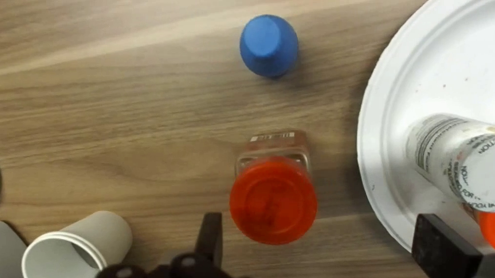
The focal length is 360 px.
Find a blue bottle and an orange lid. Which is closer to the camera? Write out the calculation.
Blue bottle: pixel (268, 43), depth ≈ 15.2 cm
Orange lid: pixel (272, 193), depth ≈ 17.3 cm
Comparison: 15.2 < 17.3
Closer to the camera: blue bottle
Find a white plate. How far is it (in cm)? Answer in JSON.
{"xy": [471, 64], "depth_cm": 24.3}
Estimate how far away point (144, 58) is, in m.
0.269
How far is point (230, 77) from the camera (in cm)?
26.5
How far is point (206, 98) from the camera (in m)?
0.272
